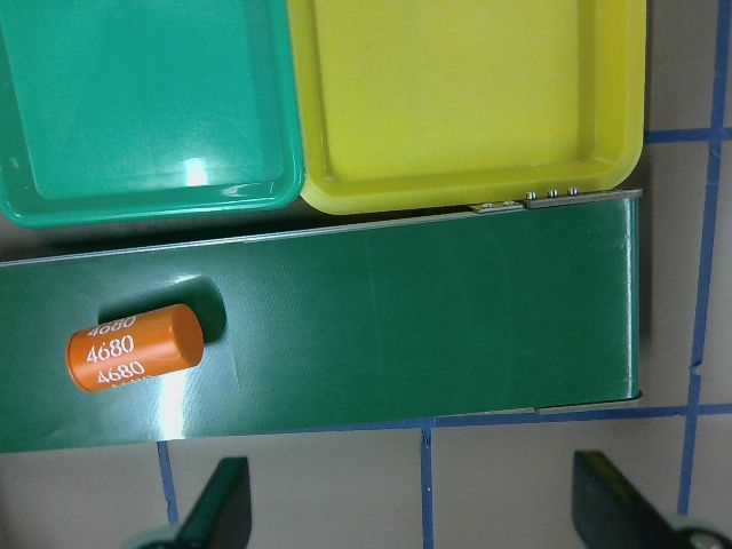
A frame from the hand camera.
The side offset from the fingertips to the plain orange cylinder seen at (158,342) works out to 15.8 cm to the left.
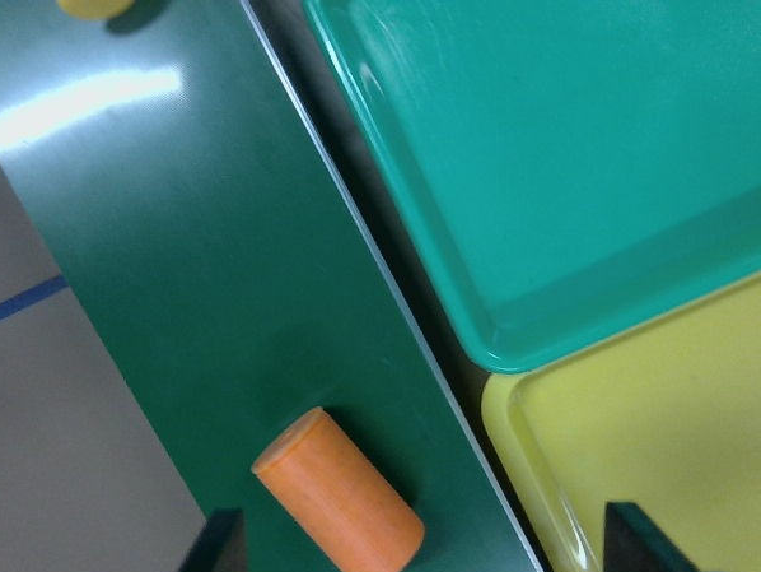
The side offset from the fingertips to the plain orange cylinder seen at (313,468) works out to 4.2 cm to the left.
